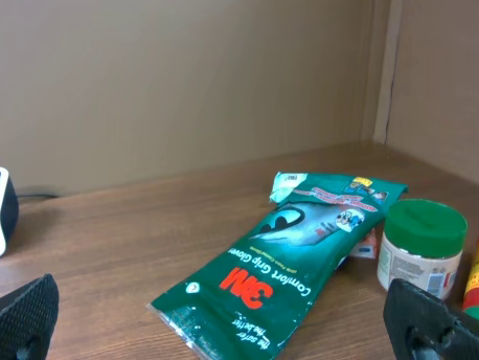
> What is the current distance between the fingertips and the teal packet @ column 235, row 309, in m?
Something like 0.246 meters.
